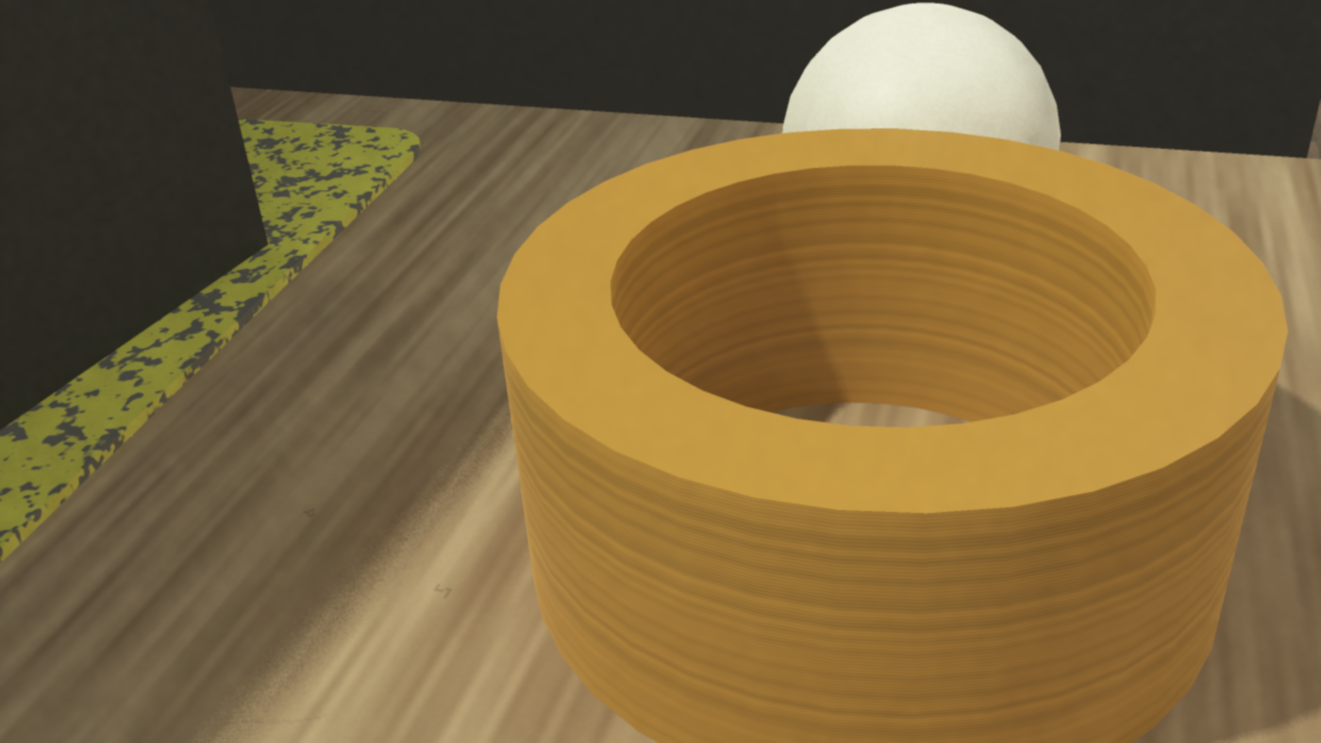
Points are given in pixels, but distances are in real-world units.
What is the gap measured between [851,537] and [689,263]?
3.23 inches

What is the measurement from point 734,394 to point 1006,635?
0.093 meters

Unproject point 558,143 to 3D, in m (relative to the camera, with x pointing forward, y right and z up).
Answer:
(0.356, -0.028, 0.062)

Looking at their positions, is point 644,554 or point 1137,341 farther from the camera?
point 1137,341

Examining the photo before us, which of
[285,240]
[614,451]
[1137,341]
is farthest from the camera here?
[285,240]

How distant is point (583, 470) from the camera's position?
6.31 inches

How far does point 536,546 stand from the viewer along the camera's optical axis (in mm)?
188

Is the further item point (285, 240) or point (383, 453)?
point (285, 240)

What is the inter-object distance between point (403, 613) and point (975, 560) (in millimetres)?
96

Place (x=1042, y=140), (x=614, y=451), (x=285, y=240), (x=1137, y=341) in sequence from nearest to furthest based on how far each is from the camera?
1. (x=614, y=451)
2. (x=1137, y=341)
3. (x=1042, y=140)
4. (x=285, y=240)

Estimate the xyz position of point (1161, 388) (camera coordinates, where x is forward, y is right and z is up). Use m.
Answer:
(0.158, 0.061, -0.002)

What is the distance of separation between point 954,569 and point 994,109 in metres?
0.127

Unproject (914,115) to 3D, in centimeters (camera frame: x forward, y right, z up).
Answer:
(24.4, 4.8, 4.8)

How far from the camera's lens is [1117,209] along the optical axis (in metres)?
0.199

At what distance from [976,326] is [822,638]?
0.296 feet

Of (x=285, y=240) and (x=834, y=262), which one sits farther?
(x=285, y=240)

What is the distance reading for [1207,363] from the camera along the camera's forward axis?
0.162 meters

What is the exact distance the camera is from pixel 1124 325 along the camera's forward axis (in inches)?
7.62

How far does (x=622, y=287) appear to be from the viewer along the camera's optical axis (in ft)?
0.647

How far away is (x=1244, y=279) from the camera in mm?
179

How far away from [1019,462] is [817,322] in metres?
0.090

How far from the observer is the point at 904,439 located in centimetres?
15.2

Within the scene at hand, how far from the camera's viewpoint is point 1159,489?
0.481 feet
